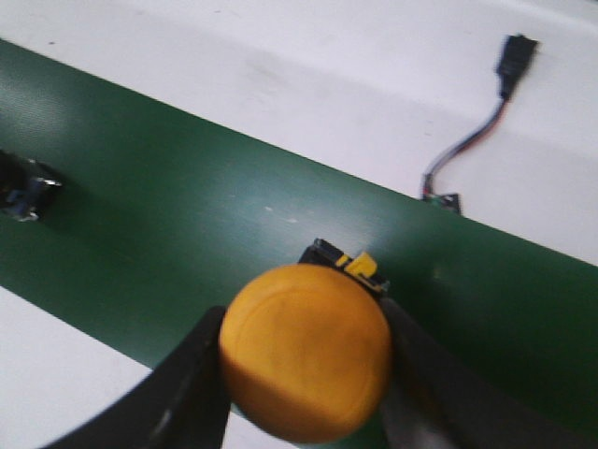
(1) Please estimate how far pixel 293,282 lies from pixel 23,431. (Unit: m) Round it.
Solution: They're about 0.36 m apart.
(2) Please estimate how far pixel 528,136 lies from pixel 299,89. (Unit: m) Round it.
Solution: They're about 0.16 m apart.
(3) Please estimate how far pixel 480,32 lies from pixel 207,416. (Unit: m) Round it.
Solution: They're about 0.31 m apart.
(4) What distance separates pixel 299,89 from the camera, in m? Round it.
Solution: Roughly 0.34 m from the viewpoint.
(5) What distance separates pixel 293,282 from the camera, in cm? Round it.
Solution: It's 10 cm away.
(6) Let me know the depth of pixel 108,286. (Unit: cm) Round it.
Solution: Approximately 27 cm.
